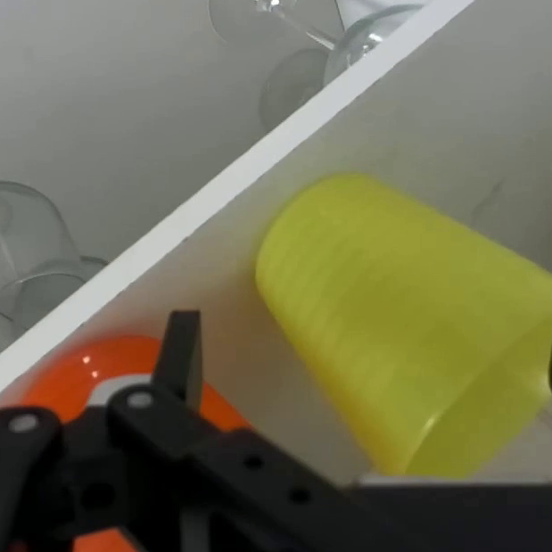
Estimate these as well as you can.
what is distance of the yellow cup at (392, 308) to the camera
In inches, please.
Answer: 6.9 inches.
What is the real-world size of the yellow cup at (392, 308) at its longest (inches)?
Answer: 3.8 inches.
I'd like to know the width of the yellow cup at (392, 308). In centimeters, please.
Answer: 6.7 centimeters.
